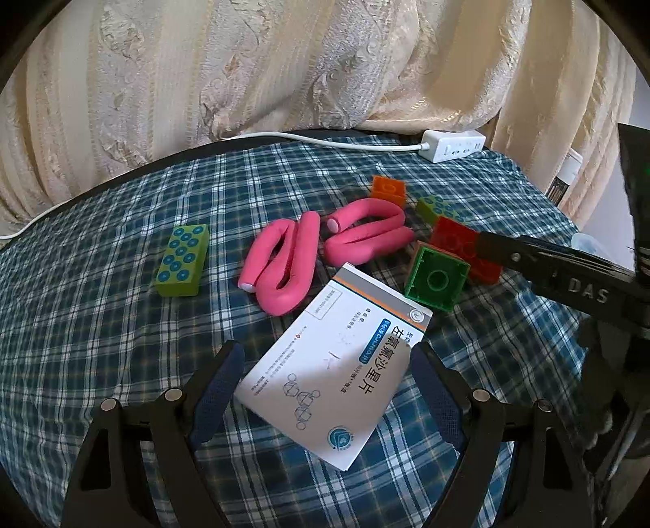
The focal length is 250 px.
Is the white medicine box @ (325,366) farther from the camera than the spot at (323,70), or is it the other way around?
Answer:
The spot at (323,70).
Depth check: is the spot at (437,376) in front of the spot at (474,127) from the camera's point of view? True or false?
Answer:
True.
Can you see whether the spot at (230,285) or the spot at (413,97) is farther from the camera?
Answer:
The spot at (413,97).
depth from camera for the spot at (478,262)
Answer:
6.5 inches.
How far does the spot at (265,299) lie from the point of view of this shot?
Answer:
5.5 inches.
